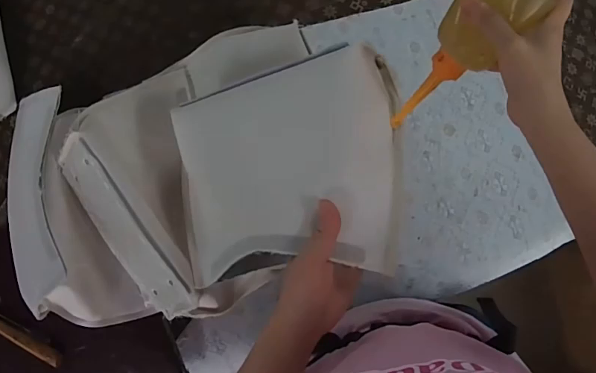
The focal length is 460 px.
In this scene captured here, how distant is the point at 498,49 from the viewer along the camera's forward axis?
12.36 inches

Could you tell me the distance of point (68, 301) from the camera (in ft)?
1.69

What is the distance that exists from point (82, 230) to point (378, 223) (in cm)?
39.7

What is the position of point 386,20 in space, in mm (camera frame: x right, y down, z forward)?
(139, -262, 684)

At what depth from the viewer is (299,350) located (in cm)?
38.6

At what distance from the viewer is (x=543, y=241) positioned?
0.65m

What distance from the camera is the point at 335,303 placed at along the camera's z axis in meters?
0.40

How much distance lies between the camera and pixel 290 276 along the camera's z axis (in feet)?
1.25

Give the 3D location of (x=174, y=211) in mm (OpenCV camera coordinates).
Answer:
(-156, 32, 564)

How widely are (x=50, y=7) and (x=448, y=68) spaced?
697 millimetres

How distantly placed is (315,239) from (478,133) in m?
0.41

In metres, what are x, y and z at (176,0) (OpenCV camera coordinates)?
(-0.204, -0.304, 0.696)

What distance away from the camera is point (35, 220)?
51.8 centimetres

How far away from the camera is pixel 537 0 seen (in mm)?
303

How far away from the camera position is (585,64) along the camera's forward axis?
26.42 inches
